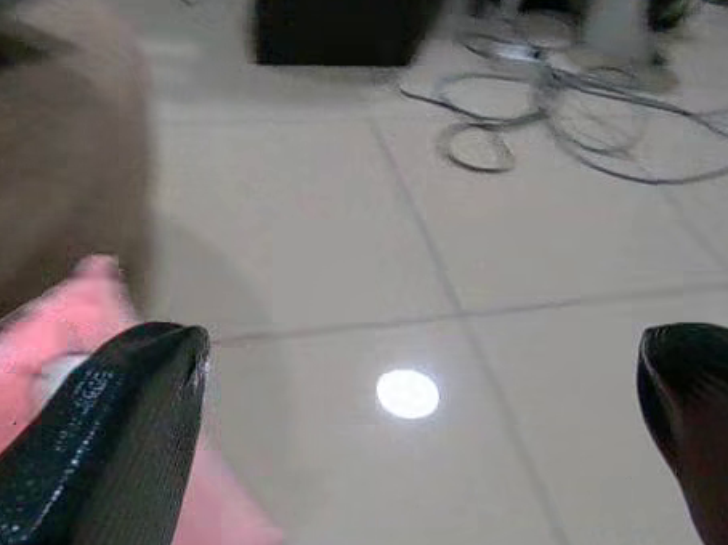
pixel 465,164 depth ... 128 cm.
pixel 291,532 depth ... 75 cm.
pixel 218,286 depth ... 98 cm.
